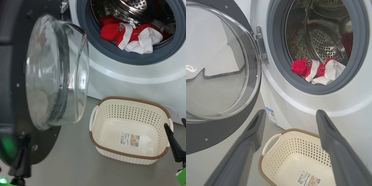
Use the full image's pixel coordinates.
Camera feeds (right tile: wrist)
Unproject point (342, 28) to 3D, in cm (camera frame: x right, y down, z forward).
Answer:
(28.1, -28.4, 53.6)

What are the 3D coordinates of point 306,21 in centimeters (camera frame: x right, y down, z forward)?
(12.8, -34.0, 59.3)

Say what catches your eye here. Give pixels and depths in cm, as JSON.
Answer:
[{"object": "metal hinge", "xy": [261, 44], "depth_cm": 46.8}, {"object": "small blue label", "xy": [269, 115], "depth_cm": 70.1}]

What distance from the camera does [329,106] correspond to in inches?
15.51

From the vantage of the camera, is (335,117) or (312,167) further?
(312,167)

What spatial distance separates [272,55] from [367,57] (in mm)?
305

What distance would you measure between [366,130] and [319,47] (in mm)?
452

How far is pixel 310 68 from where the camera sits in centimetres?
46.2

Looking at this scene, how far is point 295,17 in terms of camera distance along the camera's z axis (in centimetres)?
54.6

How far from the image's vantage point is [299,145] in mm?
515

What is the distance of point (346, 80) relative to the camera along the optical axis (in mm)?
314

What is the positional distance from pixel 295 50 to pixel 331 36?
0.182 m

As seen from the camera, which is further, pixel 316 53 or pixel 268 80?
pixel 316 53

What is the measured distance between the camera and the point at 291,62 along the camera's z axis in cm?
49.9

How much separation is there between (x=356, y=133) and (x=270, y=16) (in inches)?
16.96

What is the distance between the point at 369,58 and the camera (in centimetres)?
25.7

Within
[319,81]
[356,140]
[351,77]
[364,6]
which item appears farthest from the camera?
[319,81]

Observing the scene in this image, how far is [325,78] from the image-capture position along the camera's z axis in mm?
417
